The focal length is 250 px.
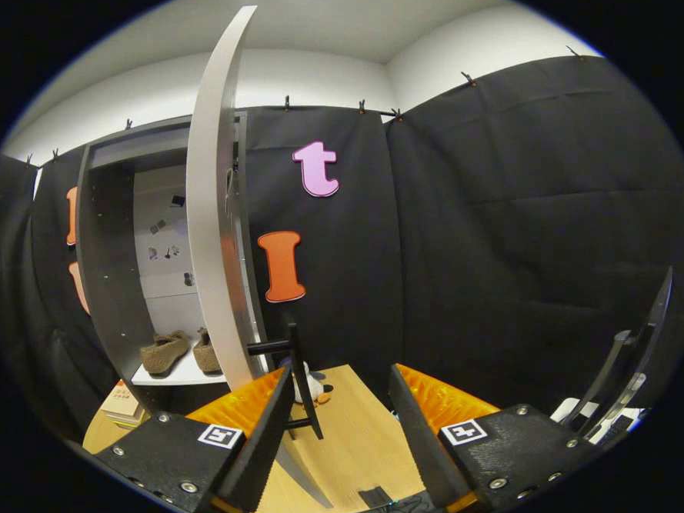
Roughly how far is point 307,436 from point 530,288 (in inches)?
33.39

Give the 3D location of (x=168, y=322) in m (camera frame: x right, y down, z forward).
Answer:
(-0.522, 0.222, 0.602)

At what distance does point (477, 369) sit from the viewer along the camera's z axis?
0.82 metres

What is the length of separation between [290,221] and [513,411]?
3.343 feet

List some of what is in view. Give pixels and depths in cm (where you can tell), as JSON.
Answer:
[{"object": "shoe cabinet door", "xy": [214, 232]}, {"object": "dark bar handle", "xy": [299, 378]}, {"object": "worktop", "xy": [351, 448], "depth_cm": 47.0}]

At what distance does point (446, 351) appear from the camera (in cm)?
97.3

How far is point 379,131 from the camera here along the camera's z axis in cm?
113.2

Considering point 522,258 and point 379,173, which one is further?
point 379,173

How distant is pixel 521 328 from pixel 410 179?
854 millimetres

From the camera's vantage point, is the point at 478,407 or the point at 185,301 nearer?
the point at 478,407

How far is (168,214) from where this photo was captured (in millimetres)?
608

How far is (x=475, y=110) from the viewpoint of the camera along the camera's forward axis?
693mm

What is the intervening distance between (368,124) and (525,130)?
30.79 inches

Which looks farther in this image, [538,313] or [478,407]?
[538,313]

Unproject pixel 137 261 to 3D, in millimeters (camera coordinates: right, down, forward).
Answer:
(-600, 11, 562)

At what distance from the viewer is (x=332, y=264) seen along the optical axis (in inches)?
42.34

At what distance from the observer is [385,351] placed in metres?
1.17

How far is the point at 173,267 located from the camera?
0.61 m
